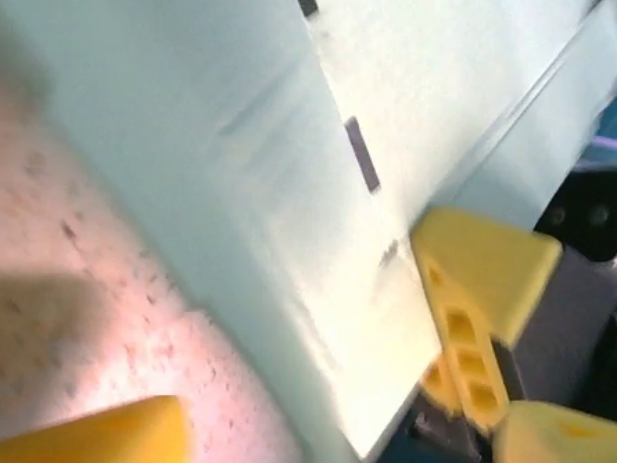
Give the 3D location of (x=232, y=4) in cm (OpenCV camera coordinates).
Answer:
(-1.3, -3.9, 9.3)

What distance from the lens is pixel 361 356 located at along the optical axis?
0.135 m

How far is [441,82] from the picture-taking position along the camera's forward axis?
141mm

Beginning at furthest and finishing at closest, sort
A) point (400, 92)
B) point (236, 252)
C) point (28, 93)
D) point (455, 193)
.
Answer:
point (455, 193), point (400, 92), point (236, 252), point (28, 93)

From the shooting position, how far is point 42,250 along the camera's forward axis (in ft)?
0.264

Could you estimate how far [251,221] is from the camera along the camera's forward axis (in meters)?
0.106

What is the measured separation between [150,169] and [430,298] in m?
0.088

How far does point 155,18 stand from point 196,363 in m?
0.094

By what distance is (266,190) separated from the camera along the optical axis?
4.16 inches

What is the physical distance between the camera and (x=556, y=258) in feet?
0.469

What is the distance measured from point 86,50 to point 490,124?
0.394ft

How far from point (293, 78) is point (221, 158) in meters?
0.022

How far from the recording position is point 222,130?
3.81 inches

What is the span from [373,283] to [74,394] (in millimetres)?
69

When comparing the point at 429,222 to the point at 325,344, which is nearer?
the point at 325,344

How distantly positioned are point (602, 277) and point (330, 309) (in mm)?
89

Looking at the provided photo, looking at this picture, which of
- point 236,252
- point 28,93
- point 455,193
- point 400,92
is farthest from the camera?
point 455,193

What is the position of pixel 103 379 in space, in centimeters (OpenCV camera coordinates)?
(-3.9, 2.8, 10.6)

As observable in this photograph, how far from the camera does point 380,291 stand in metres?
0.135

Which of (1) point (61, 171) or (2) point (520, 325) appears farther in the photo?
(2) point (520, 325)

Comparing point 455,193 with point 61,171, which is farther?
point 455,193

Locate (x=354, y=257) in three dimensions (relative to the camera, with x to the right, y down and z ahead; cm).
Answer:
(1.1, 0.6, 12.6)

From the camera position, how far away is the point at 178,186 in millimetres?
96
